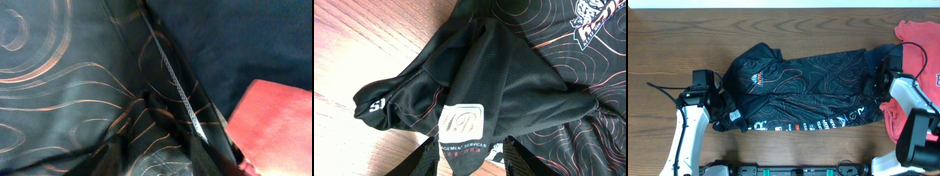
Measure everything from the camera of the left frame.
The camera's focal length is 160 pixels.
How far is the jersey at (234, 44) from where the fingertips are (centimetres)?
7.2 cm.
